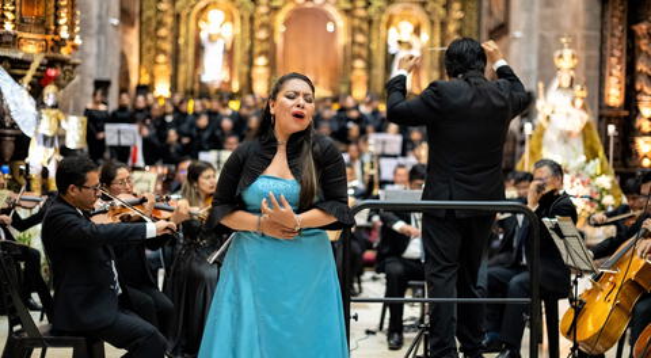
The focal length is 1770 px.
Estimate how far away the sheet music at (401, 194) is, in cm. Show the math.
Opposite edges: (380, 195), (421, 195)
Real span ~ 33.3 cm
Span in pixels = 421 - 380 = 41 px
Depth = focal length * real span / span in pixels = 1770 * 33.3 / 41 = 1437.6 cm
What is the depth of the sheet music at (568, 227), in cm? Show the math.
Opposite edges: (563, 216), (581, 239)
Real span ~ 17.2 cm
Span in pixels = sqrt((581 - 563)**2 + (239 - 216)**2) = 29 px
Depth = focal length * real span / span in pixels = 1770 * 17.2 / 29 = 1049.8 cm
